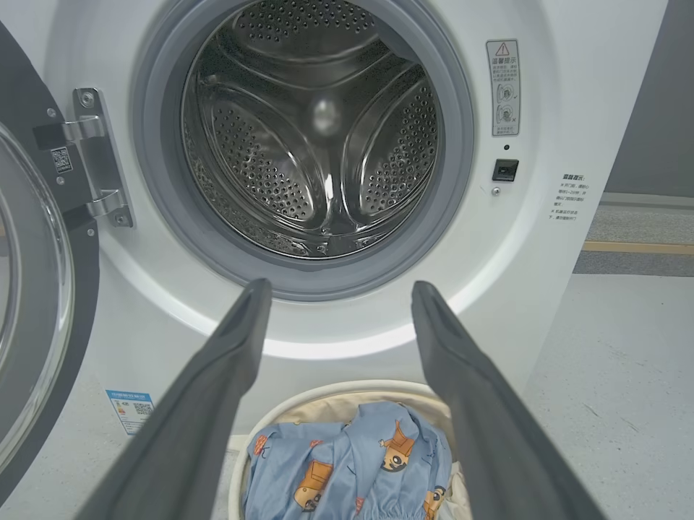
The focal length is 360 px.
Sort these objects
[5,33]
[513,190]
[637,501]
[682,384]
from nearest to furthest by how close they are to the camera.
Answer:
[5,33] → [513,190] → [637,501] → [682,384]

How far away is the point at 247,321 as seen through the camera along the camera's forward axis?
8.9 cm

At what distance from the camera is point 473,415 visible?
0.068 meters

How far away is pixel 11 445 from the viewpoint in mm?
221

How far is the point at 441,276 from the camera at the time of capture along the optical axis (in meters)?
0.418

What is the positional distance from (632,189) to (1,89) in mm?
1844

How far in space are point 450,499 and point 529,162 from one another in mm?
394

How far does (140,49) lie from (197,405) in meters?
0.356

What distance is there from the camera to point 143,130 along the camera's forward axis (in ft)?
1.115

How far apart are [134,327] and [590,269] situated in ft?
4.168

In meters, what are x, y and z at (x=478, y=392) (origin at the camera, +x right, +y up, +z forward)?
(0.025, -0.026, 0.068)

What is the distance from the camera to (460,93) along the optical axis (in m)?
0.317

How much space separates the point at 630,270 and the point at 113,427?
144.6cm

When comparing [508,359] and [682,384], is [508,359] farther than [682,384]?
No

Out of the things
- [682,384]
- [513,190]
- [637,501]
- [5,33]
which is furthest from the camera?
[682,384]

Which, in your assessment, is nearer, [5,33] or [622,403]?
[5,33]

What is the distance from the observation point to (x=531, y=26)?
0.283 m

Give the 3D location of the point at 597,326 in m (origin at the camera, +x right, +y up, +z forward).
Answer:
(0.659, -0.177, 0.906)

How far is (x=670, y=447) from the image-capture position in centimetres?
60.5

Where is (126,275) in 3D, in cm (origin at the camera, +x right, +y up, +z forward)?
(-25.3, -1.8, 40.8)

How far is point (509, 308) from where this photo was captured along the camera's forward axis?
0.412m

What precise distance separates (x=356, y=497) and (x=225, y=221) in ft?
1.102

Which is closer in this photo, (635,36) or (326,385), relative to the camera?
(635,36)
